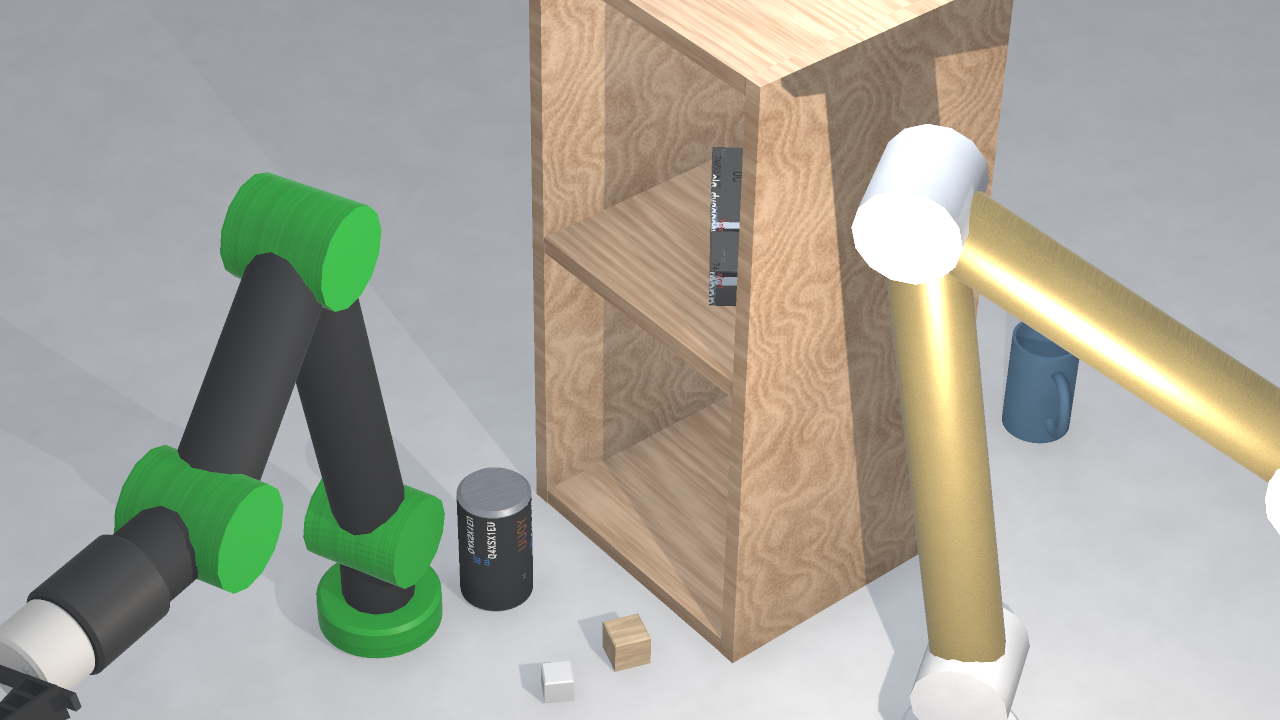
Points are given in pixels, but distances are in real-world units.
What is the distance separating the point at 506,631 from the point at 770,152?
0.582 metres

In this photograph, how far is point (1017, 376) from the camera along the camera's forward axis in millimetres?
2570

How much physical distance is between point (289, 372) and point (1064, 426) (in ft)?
2.801

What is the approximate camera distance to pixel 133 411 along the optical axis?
262.4 cm

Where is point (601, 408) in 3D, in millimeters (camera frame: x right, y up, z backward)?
(-36, -45, -2509)

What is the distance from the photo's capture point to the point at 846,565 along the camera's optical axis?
2.408 meters

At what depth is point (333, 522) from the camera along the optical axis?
90.76 inches

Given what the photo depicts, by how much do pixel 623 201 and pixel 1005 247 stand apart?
1.758 feet

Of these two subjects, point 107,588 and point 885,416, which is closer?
point 107,588

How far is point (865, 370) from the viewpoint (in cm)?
226.8

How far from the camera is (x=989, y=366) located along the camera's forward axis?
269.5 centimetres

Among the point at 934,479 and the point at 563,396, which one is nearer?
the point at 934,479

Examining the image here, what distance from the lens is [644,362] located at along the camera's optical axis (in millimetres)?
2516

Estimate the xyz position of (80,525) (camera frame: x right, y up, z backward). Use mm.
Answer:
(-520, -154, -2496)

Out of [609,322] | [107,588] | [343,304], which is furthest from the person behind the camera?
[609,322]

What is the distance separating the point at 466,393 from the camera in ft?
8.701

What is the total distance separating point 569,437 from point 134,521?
2.084 ft
